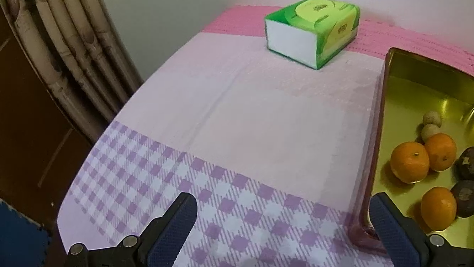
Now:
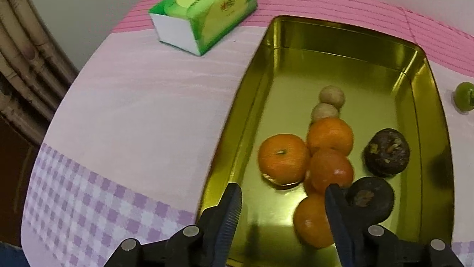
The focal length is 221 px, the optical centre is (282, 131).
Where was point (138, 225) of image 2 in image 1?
[259, 216]
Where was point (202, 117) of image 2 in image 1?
[330, 122]
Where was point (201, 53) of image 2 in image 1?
[317, 67]
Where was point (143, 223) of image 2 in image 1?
[267, 214]
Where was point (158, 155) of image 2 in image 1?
[287, 151]
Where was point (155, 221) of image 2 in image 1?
[283, 213]
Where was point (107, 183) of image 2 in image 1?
[219, 171]
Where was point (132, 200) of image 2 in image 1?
[255, 190]
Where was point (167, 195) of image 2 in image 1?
[299, 188]
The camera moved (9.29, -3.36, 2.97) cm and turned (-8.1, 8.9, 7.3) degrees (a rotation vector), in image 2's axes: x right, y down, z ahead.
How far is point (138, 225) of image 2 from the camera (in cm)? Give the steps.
Match in image 1: (259, 216)
Lens distortion: too large to triangulate
Estimated depth ≈ 15.7 cm
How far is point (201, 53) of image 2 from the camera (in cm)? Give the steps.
Match in image 1: (317, 67)
Lens distortion: too large to triangulate
Estimated depth ≈ 25.3 cm
